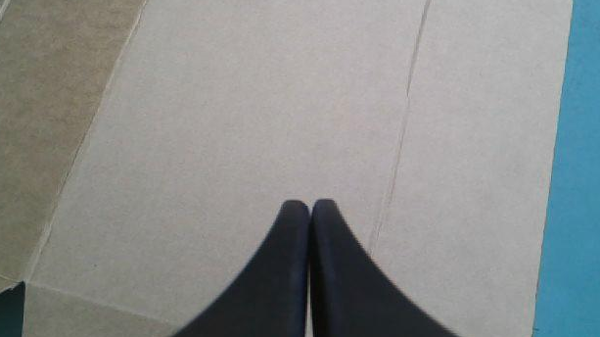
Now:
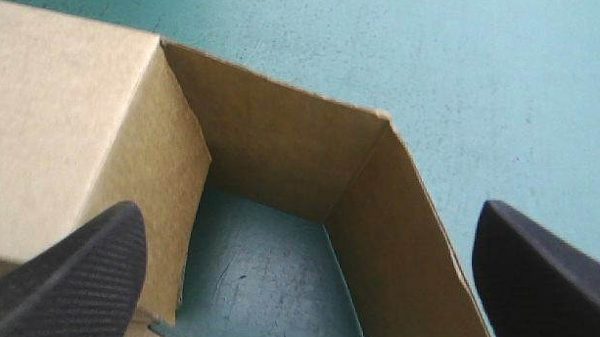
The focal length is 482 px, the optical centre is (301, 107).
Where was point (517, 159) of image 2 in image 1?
out of view
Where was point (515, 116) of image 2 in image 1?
out of view
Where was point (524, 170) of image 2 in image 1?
out of view
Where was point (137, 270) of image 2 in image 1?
on the gripper
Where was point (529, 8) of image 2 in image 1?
out of view
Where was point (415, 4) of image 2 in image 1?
out of view
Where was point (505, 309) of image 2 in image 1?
on the gripper
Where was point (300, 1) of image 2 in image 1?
out of view
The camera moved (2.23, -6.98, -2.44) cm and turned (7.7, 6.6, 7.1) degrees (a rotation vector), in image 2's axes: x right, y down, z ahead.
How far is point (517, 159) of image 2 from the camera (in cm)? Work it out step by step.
Match in image 1: out of view, so can't triangulate
Depth by eye ≈ 40.4 cm
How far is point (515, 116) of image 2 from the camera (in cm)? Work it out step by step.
Match in image 1: out of view, so can't triangulate
Depth by eye ≈ 42.3 cm
